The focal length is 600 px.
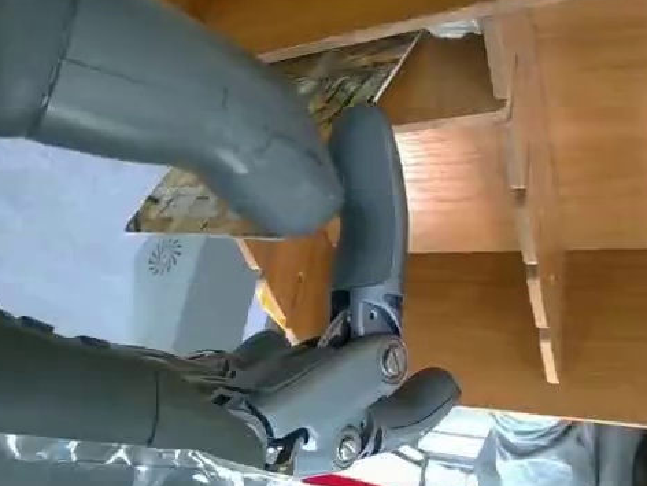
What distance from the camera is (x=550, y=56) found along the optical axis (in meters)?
0.174

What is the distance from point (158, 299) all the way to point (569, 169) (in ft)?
3.686

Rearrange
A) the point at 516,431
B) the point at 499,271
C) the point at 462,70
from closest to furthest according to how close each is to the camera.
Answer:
the point at 462,70 → the point at 499,271 → the point at 516,431

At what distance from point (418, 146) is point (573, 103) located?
0.055 metres

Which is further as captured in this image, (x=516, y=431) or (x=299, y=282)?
(x=516, y=431)

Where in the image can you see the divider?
(517,157)

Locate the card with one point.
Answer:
(193,206)

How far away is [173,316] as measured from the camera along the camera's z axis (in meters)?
1.184

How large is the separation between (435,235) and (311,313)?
0.061m

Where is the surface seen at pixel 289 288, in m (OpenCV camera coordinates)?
(-0.013, 0.018, 0.239)

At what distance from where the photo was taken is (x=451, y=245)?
9.69 inches

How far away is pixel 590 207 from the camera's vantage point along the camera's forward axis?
0.681 feet

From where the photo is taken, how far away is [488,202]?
0.732 ft

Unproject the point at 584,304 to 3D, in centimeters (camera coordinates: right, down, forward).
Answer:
(9.4, 2.2, 21.2)

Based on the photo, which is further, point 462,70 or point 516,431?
point 516,431

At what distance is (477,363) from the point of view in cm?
21.8

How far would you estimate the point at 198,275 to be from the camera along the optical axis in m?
1.222

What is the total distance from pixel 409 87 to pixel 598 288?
109 mm

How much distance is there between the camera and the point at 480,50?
156mm
